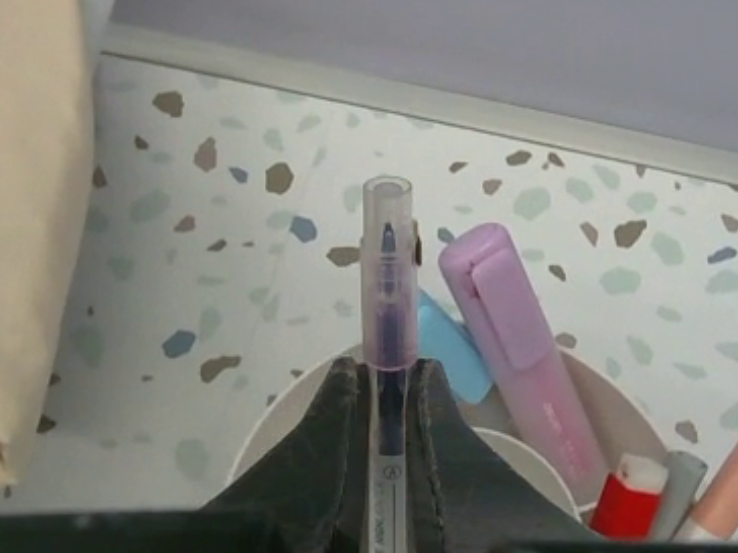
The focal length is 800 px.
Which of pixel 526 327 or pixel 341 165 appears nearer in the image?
pixel 526 327

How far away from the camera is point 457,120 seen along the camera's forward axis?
0.42 metres

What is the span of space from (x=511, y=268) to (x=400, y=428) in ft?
0.38

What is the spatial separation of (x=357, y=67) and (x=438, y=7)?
63 mm

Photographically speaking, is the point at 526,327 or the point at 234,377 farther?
the point at 234,377

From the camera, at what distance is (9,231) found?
252mm

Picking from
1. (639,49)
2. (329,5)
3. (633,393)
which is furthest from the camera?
(329,5)

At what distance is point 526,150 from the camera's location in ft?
1.36

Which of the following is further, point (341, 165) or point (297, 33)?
point (297, 33)

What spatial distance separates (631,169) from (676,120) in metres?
0.04

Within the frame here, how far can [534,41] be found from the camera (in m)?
0.41

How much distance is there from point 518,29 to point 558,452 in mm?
230

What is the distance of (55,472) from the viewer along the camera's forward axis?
342mm

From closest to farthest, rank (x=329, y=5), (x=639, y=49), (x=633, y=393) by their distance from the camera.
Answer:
(x=633, y=393) < (x=639, y=49) < (x=329, y=5)

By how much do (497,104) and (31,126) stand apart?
0.25 metres

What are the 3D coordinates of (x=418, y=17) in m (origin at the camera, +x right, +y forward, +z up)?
(0.026, 0.411, 0.134)

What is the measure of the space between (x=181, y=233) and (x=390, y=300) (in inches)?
10.83

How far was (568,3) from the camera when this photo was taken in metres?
0.38

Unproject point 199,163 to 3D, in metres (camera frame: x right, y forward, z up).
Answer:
(-0.087, 0.413, 0.058)

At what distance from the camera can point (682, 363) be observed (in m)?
0.36

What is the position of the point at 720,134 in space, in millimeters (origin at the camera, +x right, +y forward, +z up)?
(191, 425, 77)

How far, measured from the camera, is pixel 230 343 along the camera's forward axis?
0.37 meters

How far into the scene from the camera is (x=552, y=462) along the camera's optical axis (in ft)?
0.86
